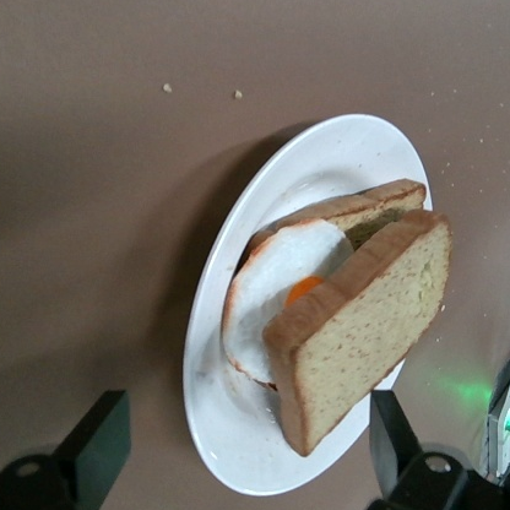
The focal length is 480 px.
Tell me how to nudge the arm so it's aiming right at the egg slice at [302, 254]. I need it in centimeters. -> 2.2 centimeters to the right and 4.0 centimeters up, roughly.
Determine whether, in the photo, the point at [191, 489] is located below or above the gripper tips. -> In the photo, the point at [191, 489] is below the gripper tips.
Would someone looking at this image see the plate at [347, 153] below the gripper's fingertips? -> No.
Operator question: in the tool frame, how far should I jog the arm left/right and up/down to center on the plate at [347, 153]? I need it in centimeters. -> To center the plate at [347, 153] on the tool axis, the gripper moves 4.8 centimeters to the right and 9.3 centimeters up.
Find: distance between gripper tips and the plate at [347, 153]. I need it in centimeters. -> approx 15.3 centimeters
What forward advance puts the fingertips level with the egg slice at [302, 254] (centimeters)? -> 8.5 centimeters along the approach axis.
